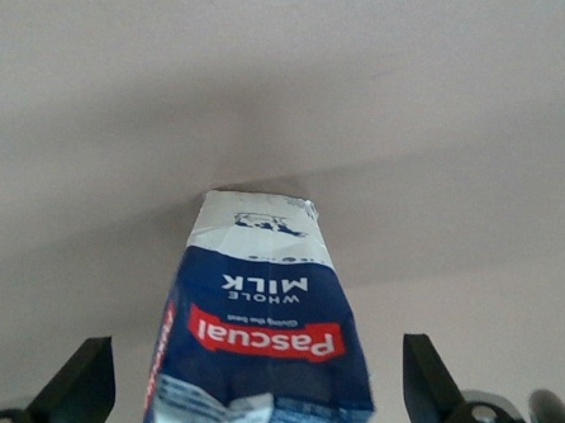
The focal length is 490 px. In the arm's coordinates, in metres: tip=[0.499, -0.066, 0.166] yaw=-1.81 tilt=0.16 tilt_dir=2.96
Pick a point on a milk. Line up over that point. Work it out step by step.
Milk: pixel (259, 346)
Spot straight below the gripper: (258, 343)
Gap right in the image ≈ 0.000 m
Gap up in the image ≈ -0.001 m
Image right, in the arm's axes = (cos(yaw), sin(yaw)) = (cos(-1.81), sin(-1.81)) = (-0.237, -0.972)
Image up, in the arm's axes = (-sin(yaw), cos(yaw)) = (0.972, -0.237)
Move = gap right × image right + gap up × image up = 0.000 × (-0.237, -0.972) + (-0.001) × (0.972, -0.237) = (-0.001, 0.000) m
Goal = tip + move = (0.499, -0.066) + (-0.001, 0.000) = (0.498, -0.066) m
Length of the move = √((-0.001)² + 0.000²) = 0.001 m
Lined up to begin with (within 0.02 m)? 0.001 < 0.02, so yes
